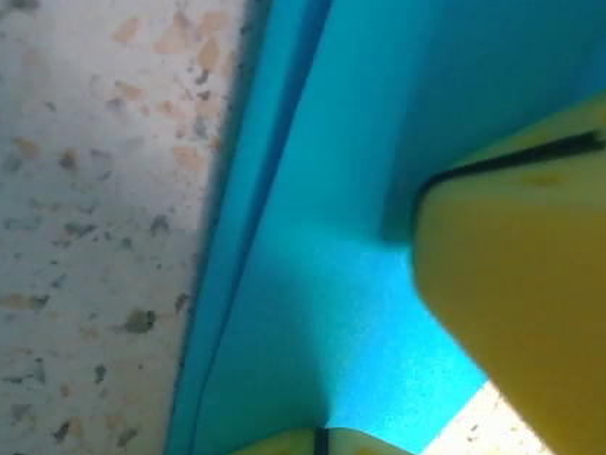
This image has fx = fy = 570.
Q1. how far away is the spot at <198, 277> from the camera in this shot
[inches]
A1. 2.8 in

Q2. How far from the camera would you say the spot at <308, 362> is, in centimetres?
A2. 8.3 cm

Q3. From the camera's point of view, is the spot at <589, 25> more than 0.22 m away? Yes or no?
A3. No

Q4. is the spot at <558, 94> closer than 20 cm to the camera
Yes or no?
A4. Yes

